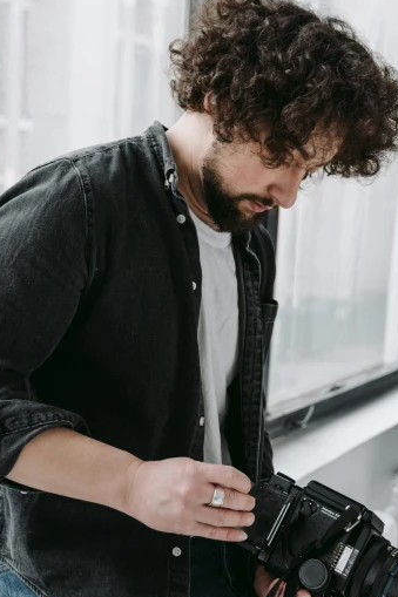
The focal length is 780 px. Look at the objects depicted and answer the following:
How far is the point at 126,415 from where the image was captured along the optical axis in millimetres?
910

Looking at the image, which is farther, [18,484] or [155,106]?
[155,106]

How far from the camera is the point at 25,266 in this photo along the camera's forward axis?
30.9 inches

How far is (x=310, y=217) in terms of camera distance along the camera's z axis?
1855mm

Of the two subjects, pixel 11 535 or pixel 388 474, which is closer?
pixel 11 535

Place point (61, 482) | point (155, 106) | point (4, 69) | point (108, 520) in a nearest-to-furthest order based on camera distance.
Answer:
point (61, 482)
point (108, 520)
point (4, 69)
point (155, 106)

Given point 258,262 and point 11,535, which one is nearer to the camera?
point 11,535

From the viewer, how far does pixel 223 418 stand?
3.72 feet

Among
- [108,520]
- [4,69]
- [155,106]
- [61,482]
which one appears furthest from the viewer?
[155,106]

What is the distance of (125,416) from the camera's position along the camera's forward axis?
0.91 meters

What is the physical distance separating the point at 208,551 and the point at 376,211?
133cm

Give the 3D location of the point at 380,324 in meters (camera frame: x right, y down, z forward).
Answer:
(0.55, 0.08, 2.33)

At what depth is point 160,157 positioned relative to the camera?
0.96 m

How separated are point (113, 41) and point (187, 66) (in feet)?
0.83

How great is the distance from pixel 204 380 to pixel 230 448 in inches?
6.1

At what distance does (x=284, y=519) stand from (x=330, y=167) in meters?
0.48

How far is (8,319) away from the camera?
77cm

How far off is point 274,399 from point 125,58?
0.86 meters

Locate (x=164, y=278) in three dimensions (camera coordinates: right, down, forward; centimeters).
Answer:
(-4, -2, 92)

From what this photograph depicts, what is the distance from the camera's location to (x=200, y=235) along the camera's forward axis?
1.06 metres

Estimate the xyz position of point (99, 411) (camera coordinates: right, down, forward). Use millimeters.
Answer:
(-114, 129, 897)

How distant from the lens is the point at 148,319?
2.97 feet

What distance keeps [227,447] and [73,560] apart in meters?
0.34
